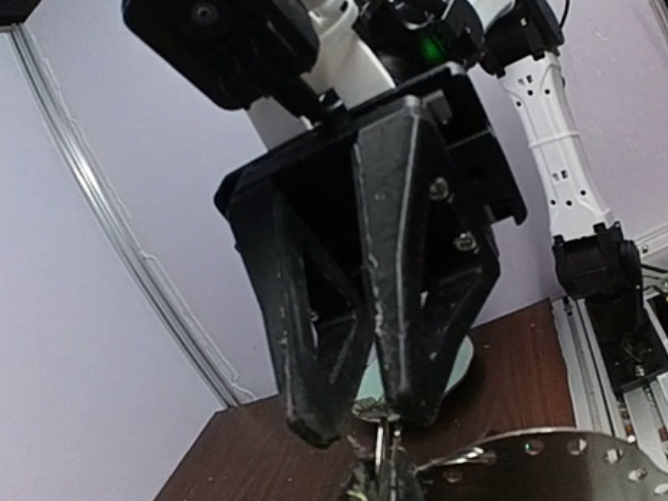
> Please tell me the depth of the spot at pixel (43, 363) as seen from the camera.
69.3 cm
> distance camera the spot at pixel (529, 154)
63.3 cm
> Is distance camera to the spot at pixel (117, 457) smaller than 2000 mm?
yes
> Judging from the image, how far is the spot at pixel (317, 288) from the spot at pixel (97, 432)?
75.6 cm
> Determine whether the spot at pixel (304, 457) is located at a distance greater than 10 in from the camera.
yes
